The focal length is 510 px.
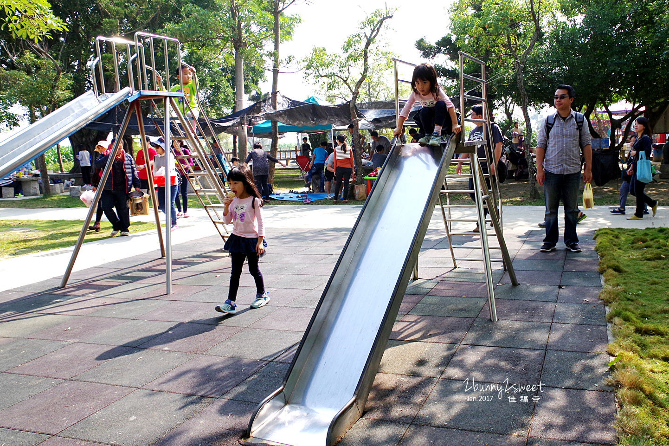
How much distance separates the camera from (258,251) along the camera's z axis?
5011 millimetres

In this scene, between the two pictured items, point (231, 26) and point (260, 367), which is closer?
point (260, 367)

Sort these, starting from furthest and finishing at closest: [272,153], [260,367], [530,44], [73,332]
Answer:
1. [272,153]
2. [530,44]
3. [73,332]
4. [260,367]

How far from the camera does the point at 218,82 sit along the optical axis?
29429 millimetres

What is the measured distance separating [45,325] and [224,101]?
2749cm

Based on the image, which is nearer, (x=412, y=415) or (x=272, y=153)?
(x=412, y=415)

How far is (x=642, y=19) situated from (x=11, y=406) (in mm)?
16758

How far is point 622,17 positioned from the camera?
14329 millimetres

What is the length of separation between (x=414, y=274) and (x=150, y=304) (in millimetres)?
2943

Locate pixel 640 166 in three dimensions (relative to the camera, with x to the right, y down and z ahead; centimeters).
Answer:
(491, -91, 814)

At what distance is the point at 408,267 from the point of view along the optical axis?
342 centimetres

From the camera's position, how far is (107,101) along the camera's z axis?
5.46 metres

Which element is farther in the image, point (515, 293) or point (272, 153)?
point (272, 153)

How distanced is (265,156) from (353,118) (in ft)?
9.48

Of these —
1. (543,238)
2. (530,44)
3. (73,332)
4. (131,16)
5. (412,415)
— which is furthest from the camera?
(131,16)

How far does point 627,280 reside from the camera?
5.13m

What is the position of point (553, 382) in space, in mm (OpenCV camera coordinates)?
(1360, 992, 3148)

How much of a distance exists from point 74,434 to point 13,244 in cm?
825

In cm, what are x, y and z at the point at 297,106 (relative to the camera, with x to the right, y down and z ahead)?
(-127, -401, 1750)

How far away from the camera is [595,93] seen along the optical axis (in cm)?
1520

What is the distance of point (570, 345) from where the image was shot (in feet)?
12.0

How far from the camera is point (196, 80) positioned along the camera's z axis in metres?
7.30

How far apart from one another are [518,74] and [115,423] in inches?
463
